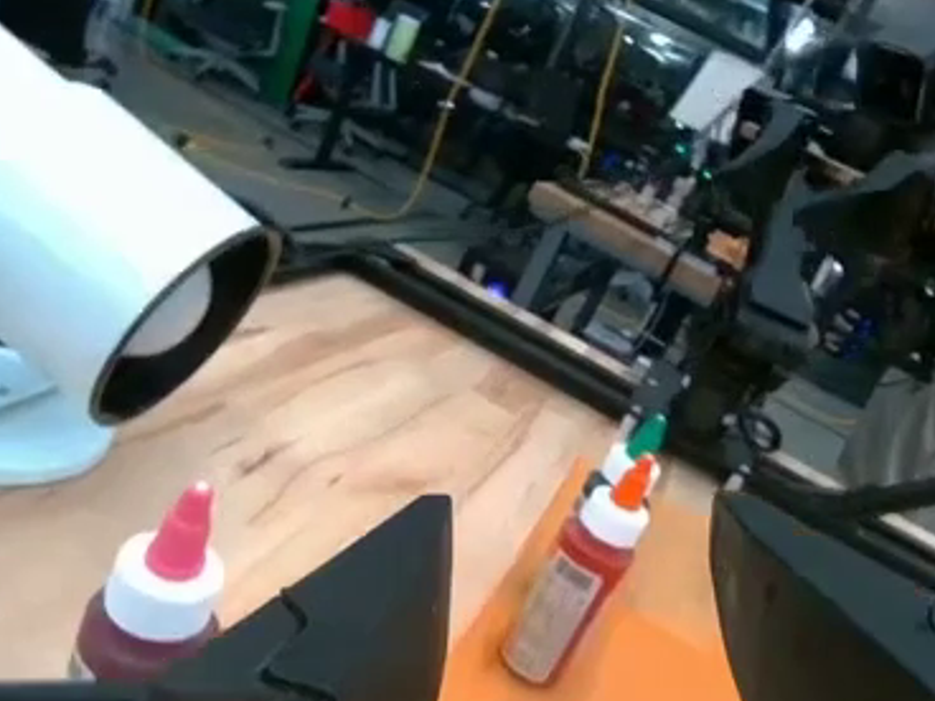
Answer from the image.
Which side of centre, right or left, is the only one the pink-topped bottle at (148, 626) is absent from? right
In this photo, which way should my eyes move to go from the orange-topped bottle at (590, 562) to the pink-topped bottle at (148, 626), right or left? left
